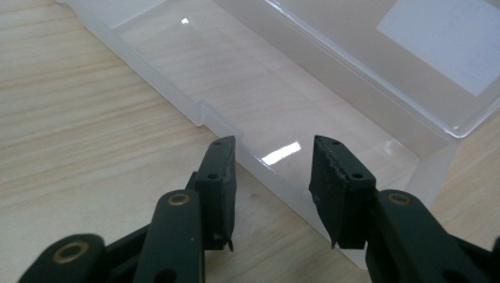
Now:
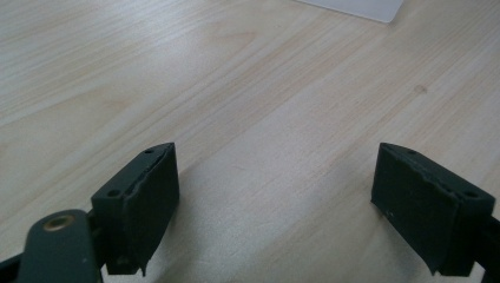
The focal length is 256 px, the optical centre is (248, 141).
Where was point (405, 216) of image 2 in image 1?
on the gripper
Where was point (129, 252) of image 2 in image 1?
on the gripper
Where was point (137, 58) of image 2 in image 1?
[38, 203]
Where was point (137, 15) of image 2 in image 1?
[72, 118]
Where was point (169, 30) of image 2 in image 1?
[104, 159]
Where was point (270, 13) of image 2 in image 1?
[250, 168]
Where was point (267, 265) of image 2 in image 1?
out of view
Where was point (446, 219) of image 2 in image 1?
on the gripper
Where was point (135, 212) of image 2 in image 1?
on the gripper
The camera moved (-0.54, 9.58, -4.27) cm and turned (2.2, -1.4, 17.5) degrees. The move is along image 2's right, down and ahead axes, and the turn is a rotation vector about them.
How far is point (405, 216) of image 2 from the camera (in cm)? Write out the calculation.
Same point in image 1: it moves with the camera, so can't triangulate
Depth ≈ 7.6 cm
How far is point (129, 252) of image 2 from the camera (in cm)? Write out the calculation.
Same point in image 1: it moves with the camera, so can't triangulate
Depth ≈ 5.9 cm
